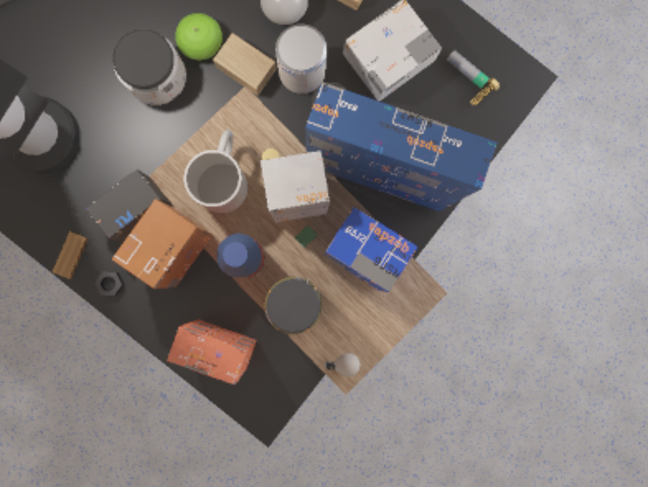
Measured from the camera, point 291,83 is 43.7 inches away.
The box seen at 211,350 has a depth from the camera of 38.3 inches.
From where the picture was taken, point 413,187 is about 40.1 inches away.
The distance from point 416,65 to the box seen at 211,350 is 18.4 inches.
The range from the camera to the jar seen at 294,306 is 39.4 inches.
